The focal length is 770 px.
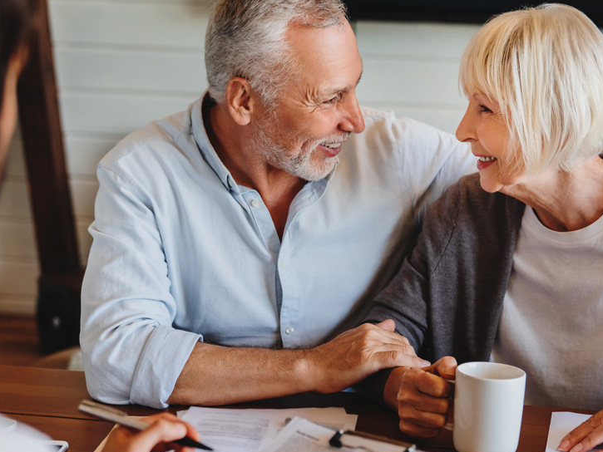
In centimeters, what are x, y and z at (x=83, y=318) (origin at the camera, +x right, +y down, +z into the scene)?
(-37, 16, 134)

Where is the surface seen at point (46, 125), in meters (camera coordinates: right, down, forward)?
(-0.97, -0.38, 3.03)

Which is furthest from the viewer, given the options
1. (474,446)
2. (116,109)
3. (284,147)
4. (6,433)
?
(116,109)

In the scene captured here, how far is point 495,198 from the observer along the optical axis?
1.41 metres

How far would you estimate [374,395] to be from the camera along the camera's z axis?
1.18 metres

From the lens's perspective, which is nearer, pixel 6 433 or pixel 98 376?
pixel 6 433

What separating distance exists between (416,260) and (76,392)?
25.2 inches

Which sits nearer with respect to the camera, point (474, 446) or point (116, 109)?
point (474, 446)

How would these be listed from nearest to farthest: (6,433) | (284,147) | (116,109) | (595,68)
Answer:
(6,433) < (595,68) < (284,147) < (116,109)

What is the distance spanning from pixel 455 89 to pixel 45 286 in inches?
67.4

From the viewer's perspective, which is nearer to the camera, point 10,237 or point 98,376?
point 98,376

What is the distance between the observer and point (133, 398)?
1215mm

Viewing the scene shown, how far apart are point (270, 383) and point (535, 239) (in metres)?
0.54

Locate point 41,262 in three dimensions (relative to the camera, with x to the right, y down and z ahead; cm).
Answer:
(-105, 15, 319)

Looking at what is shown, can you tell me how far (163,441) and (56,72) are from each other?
2459mm

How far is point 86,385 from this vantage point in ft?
4.20

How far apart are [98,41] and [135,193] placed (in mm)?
1750

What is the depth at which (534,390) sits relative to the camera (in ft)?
4.53

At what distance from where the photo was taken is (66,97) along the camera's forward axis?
3.07m

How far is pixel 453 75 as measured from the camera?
2756 millimetres

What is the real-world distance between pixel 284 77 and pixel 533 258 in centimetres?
57

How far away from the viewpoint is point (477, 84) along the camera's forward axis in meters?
1.28

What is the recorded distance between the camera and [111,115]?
3042mm
